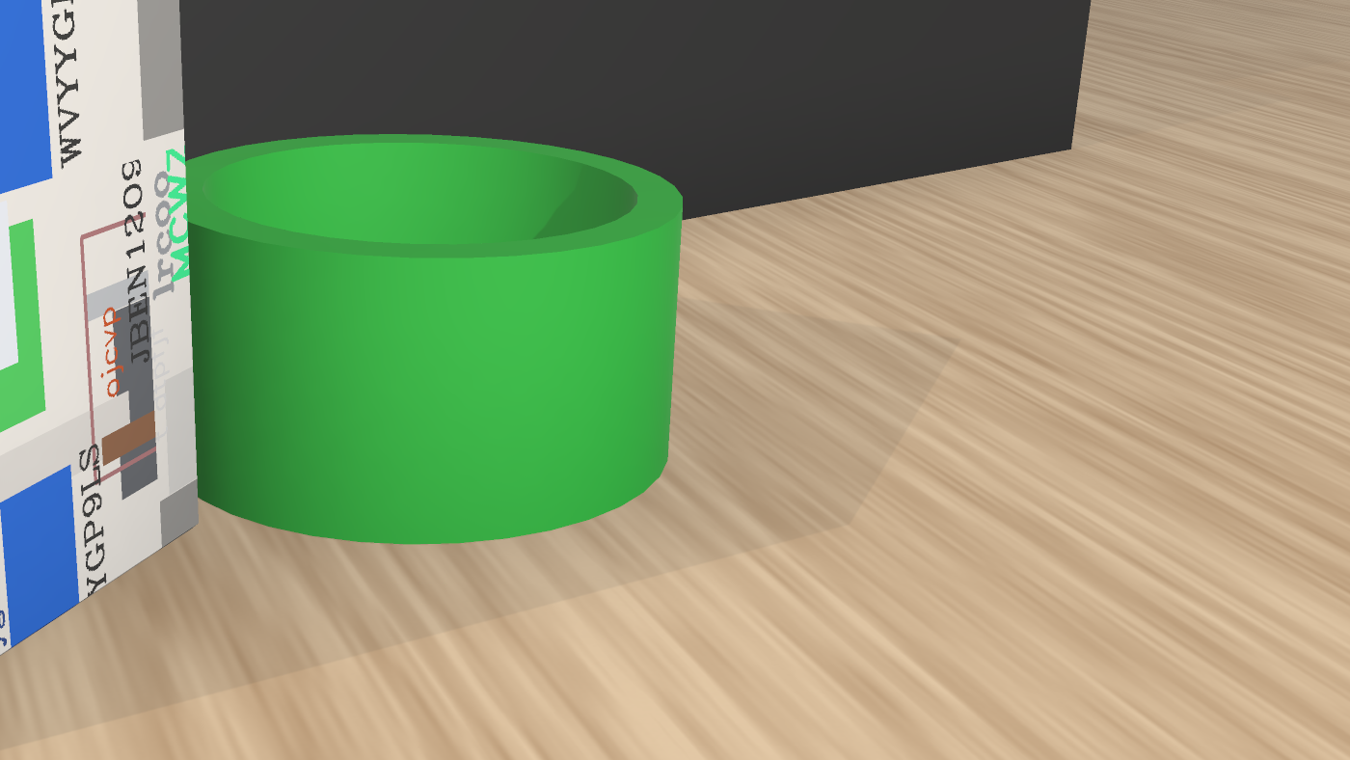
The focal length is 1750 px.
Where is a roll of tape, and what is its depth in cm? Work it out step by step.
Location: (429, 335)
Endpoints: (192, 339), (674, 339)
Apparent size = 674 − 192 = 482 px
Physical size ≈ 8.1 cm
Distance = focal length × physical size / apparent size = 1750 × 8.1 / 482 = 29.4 cm
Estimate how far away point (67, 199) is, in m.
0.238
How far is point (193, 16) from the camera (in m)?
0.372
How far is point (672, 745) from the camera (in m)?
0.229
